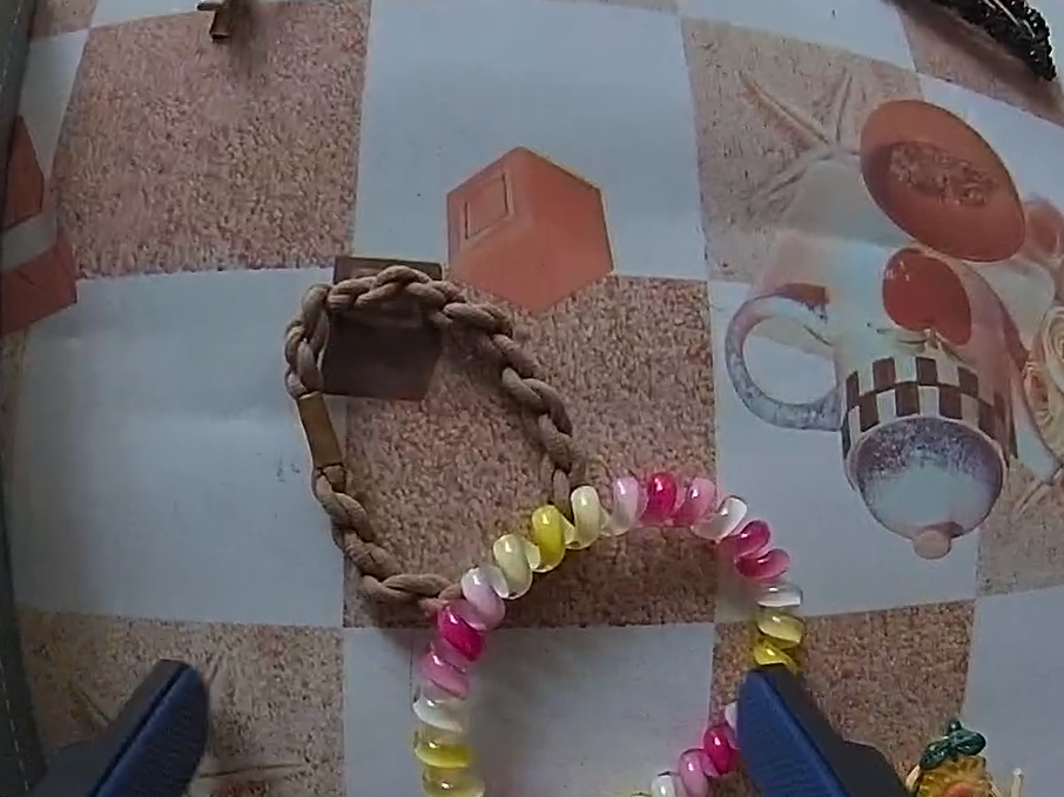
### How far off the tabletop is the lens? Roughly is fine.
It's 126 mm up.

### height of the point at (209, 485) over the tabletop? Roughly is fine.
Its height is 0 mm.

